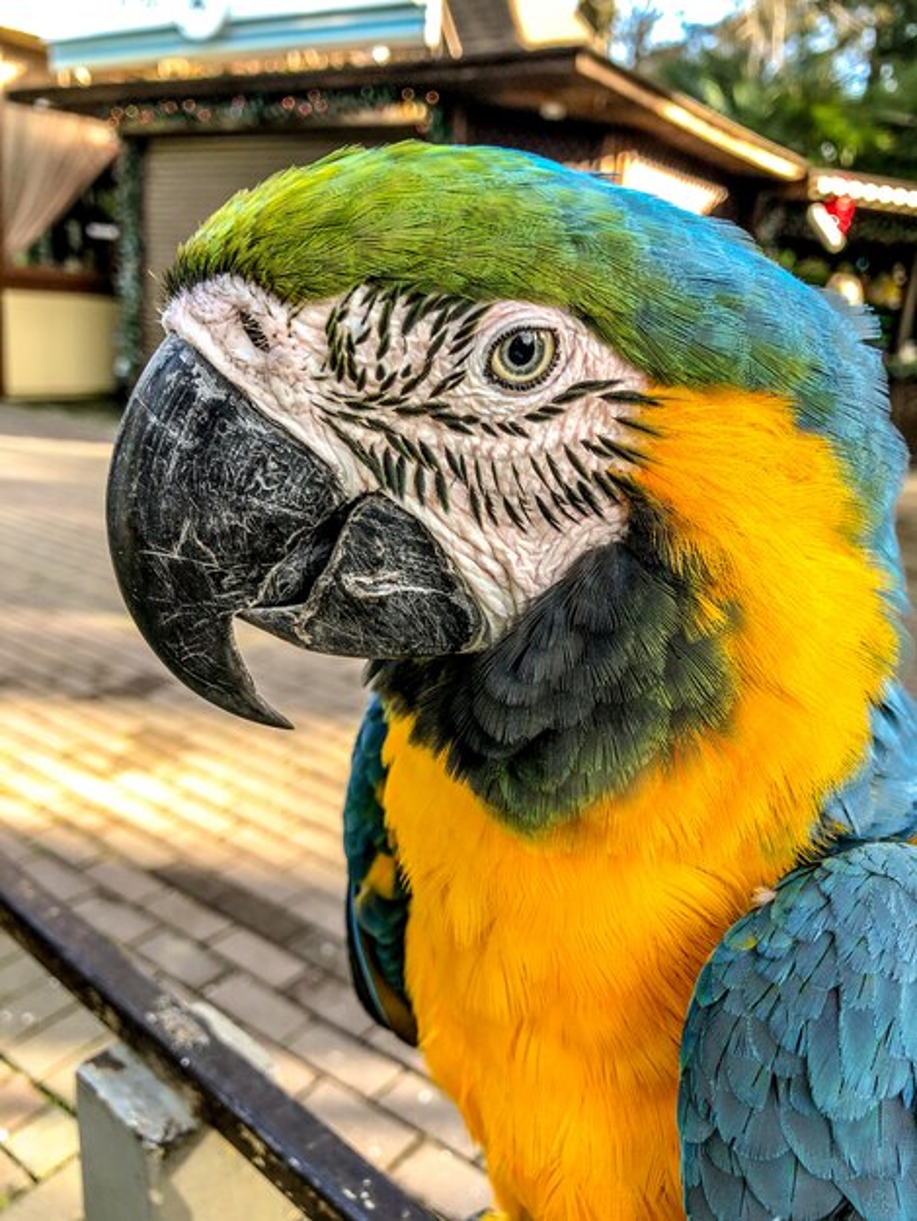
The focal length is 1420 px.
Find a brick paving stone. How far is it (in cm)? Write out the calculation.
Location: (359, 1124)
Edge pixels: (311, 1091), (404, 1151)
Span in pixels = √((404 - 311)² + (1151 - 1091)²) = 111 px
True span ≈ 14.0 cm
Distance = focal length × true span / span in pixels = 1420 × 14.0 / 111 = 179.1 cm
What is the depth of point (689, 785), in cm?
97.3
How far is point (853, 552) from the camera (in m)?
0.994
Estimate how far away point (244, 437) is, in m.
0.945
